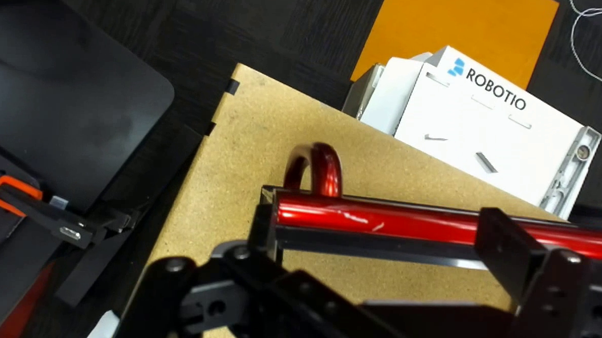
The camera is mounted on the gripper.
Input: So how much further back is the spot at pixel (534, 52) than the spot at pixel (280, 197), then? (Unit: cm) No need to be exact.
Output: 118
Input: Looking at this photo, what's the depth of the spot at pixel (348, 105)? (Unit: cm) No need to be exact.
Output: 114
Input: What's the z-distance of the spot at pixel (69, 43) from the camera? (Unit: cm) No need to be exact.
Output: 41
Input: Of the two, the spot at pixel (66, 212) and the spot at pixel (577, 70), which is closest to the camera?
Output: spot at pixel (66, 212)
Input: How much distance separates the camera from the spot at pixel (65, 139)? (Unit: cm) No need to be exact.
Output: 40
